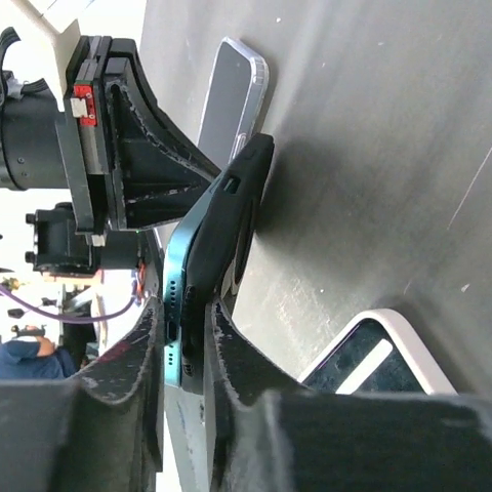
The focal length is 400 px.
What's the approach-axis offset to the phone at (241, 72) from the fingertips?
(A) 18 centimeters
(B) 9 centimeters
A
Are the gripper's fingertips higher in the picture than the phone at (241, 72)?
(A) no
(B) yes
A
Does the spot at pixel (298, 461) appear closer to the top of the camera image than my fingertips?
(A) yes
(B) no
B
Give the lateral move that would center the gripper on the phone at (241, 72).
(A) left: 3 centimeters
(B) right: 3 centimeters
B
